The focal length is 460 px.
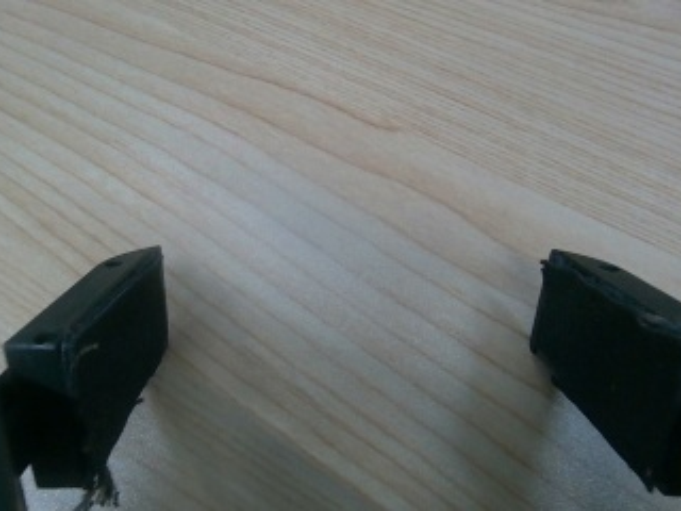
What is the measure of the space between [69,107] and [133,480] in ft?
0.341

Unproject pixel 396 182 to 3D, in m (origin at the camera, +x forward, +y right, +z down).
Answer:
(0.125, 0.015, -0.020)

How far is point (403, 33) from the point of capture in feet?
0.494

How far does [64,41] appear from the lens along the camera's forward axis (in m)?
0.141

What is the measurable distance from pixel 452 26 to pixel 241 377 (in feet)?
0.421

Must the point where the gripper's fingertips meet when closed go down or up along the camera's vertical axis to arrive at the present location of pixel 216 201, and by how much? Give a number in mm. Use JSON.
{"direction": "up", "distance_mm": 21}

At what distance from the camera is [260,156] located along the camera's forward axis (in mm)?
125

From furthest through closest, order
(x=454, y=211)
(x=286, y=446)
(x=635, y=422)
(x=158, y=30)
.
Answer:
(x=158, y=30) → (x=454, y=211) → (x=286, y=446) → (x=635, y=422)

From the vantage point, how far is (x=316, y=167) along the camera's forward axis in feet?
0.411

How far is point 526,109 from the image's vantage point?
13.9cm

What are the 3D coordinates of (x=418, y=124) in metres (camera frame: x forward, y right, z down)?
(0.134, 0.022, -0.037)

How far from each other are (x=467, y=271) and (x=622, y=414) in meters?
0.048

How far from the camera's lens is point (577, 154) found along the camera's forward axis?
13.3 cm

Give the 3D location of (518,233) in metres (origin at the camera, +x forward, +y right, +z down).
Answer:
(0.120, 0.044, -0.006)

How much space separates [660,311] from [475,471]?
4.8 centimetres

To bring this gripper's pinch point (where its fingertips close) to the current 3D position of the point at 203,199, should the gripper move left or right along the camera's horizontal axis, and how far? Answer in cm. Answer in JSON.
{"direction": "left", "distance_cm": 3.6}

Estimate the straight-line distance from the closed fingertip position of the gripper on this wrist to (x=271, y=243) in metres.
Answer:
0.019

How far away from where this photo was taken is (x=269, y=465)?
92 millimetres

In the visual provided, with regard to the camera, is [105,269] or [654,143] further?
[654,143]

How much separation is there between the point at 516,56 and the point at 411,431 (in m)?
0.118

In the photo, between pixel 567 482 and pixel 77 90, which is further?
pixel 77 90

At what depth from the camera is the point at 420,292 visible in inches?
4.38

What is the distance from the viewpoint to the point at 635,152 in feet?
0.440

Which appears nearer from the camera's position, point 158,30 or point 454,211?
point 454,211

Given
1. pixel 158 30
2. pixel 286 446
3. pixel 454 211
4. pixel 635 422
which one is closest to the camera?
pixel 635 422

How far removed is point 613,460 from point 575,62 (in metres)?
0.115

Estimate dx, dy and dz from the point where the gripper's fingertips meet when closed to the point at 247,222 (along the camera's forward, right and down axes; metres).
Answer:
(0.004, -0.023, -0.015)
